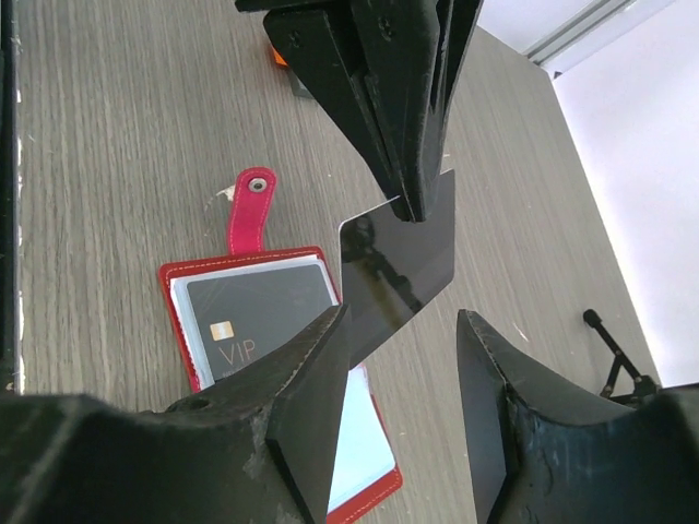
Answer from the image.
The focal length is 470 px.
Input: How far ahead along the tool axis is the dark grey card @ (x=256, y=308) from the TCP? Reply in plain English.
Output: The approach-axis offset between the TCP and the dark grey card @ (x=256, y=308) is 6.2 centimeters.
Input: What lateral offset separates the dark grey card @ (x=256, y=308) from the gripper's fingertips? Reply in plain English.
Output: Compared with the fingertips, the dark grey card @ (x=256, y=308) sits off to the side by 7.9 centimeters left.
